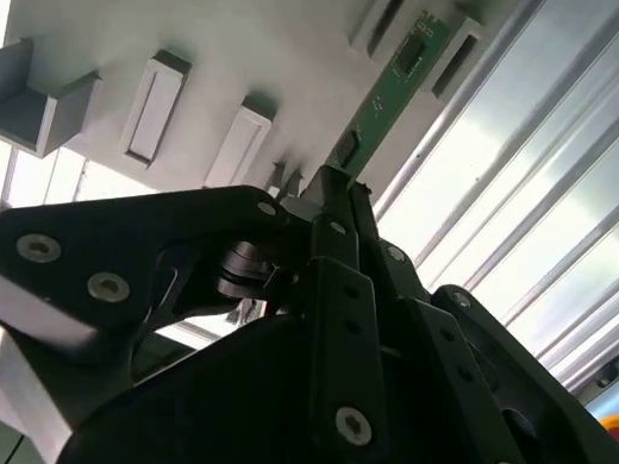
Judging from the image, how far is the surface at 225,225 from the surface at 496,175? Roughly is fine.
around 20cm
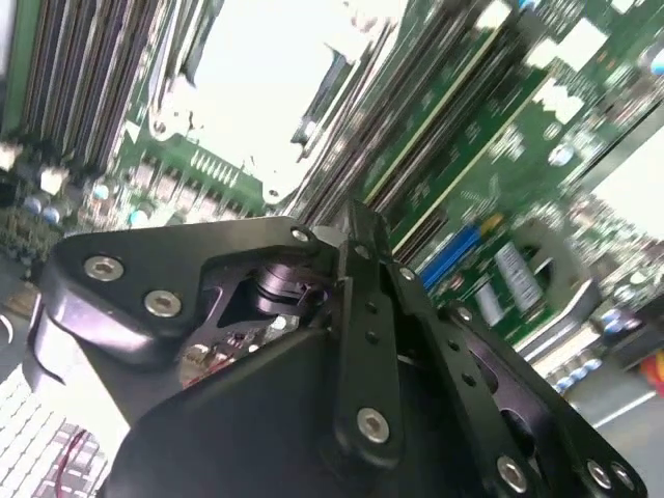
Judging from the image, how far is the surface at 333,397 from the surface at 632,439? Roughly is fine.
around 22cm
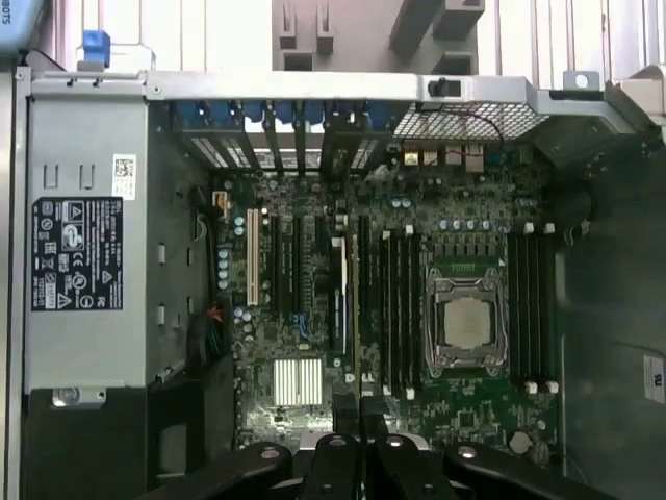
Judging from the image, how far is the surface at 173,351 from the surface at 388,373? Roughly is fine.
around 19cm
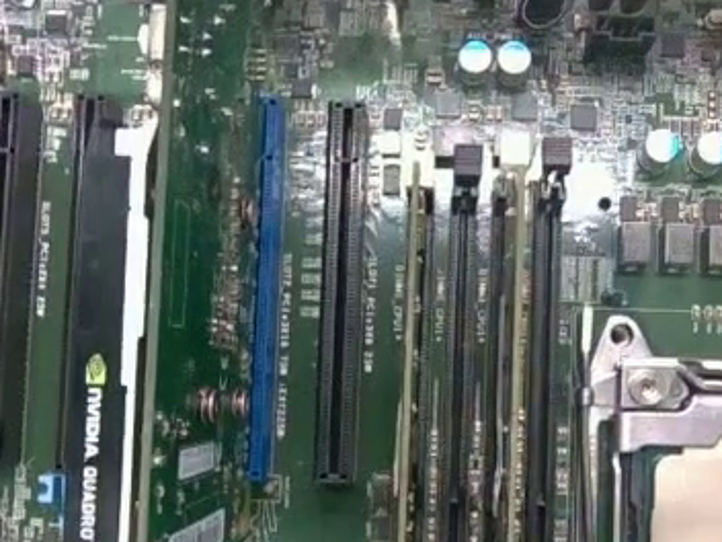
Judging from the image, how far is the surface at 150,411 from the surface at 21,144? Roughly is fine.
around 11cm
